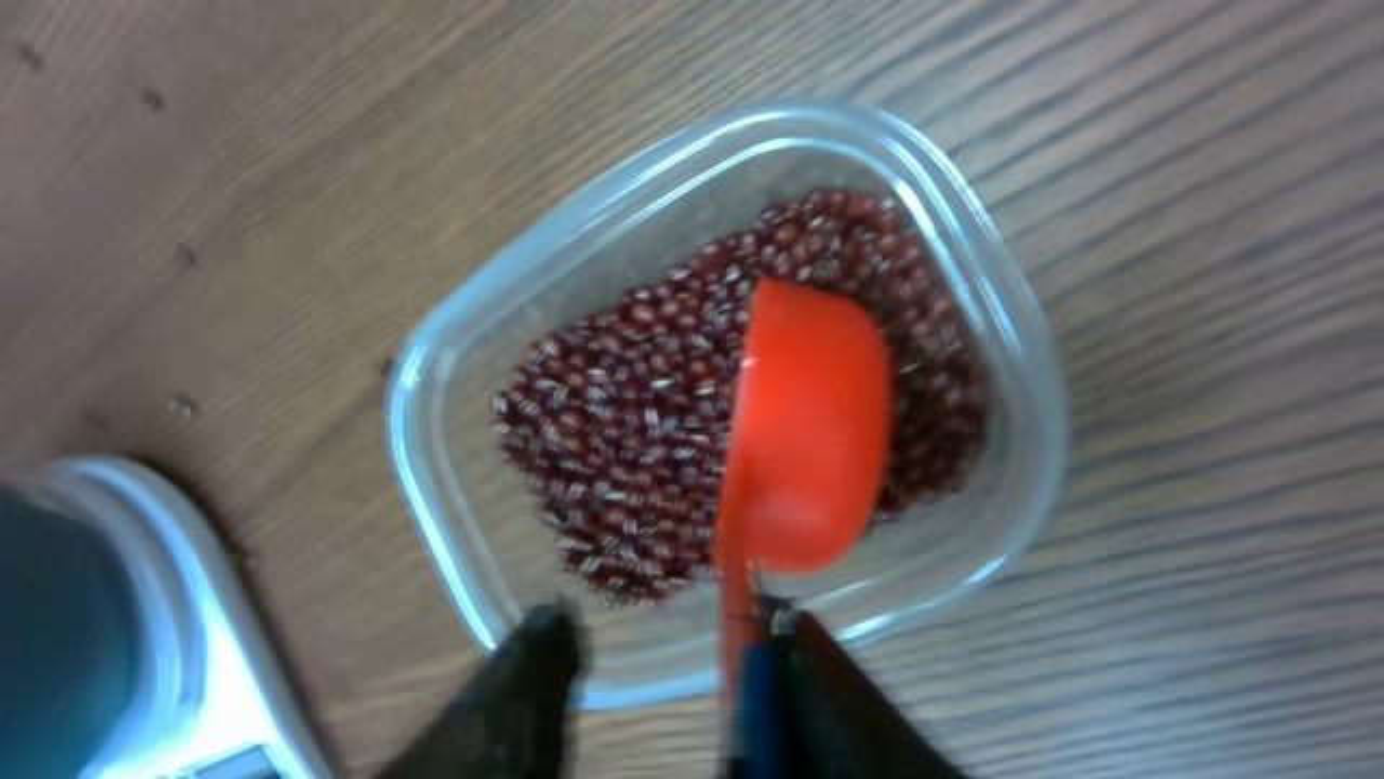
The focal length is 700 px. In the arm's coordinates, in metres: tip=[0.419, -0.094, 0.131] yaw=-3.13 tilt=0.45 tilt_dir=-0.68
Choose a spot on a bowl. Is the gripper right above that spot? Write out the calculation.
Bowl: at (684, 193)
Spot straight below the gripper: (839, 437)
Error right in the image ≈ -0.028 m
Error up in the image ≈ 0.068 m
Image right, in the arm's axes = (cos(yaw), sin(yaw)) = (cos(-3.13), sin(-3.13)) = (-1.000, -0.012)
Image up, in the arm's axes = (-sin(yaw), cos(yaw)) = (0.012, -1.000)
Move = error right × image right + error up × image up = -0.028 × (-1.000, -0.012) + 0.068 × (0.012, -1.000) = (0.029, -0.068) m
Target = tip + move = (0.419, -0.094) + (0.029, -0.068) = (0.448, -0.162) m
Length of the move = √(0.029² + (-0.068)²) = 0.074 m
Lined up (within 0.02 m)? 0.074 ≥ 0.02, so no
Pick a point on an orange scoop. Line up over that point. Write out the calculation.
Orange scoop: at (814, 407)
Spot straight below the gripper: (839, 437)
Error right in the image ≈ 0.007 m (as if seen from straight overhead; perspective puts the point's pixel left of the landing spot)
Error up in the image ≈ 0.025 m
Image right, in the arm's axes = (cos(yaw), sin(yaw)) = (cos(-3.13), sin(-3.13)) = (-1.000, -0.012)
Image up, in the arm's axes = (-sin(yaw), cos(yaw)) = (0.012, -1.000)
Move = error right × image right + error up × image up = 0.007 × (-1.000, -0.012) + 0.025 × (0.012, -1.000) = (-0.007, -0.025) m
Target = tip + move = (0.419, -0.094) + (-0.007, -0.025) = (0.412, -0.119) m
Length of the move = √((-0.007)² + (-0.025)²) = 0.026 m
Lined up before moving (within 0.02 m)? 0.026 ≥ 0.02, so no
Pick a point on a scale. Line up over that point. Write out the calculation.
Scale: at (213, 723)
Spot straight below the gripper: (839, 437)
Error right in the image ≈ -0.278 m
Error up in the image ≈ -0.156 m
Image right, in the arm's axes = (cos(yaw), sin(yaw)) = (cos(-3.13), sin(-3.13)) = (-1.000, -0.012)
Image up, in the arm's axes = (-sin(yaw), cos(yaw)) = (0.012, -1.000)
Move = error right × image right + error up × image up = -0.278 × (-1.000, -0.012) + (-0.156) × (0.012, -1.000) = (0.276, 0.159) m
Target = tip + move = (0.419, -0.094) + (0.276, 0.159) = (0.695, 0.065) m
Length of the move = √(0.276² + 0.159²) = 0.319 m
Lined up before moving (within 0.02 m)? 0.319 ≥ 0.02, so no
